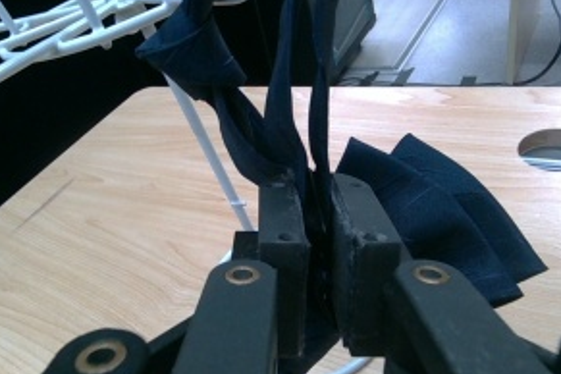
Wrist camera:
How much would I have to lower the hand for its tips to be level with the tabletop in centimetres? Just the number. 15.5
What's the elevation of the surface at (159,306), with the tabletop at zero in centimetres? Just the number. 0.0
